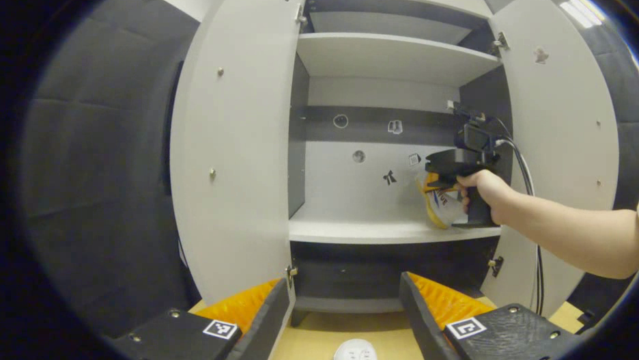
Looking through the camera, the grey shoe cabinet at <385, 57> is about 17.6 in away.
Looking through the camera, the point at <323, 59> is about 19.5 in away.
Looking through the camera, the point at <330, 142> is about 25.7 in away.
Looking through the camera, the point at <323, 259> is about 24.7 in away.
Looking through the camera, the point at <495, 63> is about 12.8 in away.
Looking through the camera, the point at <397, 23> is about 17.6 in away.
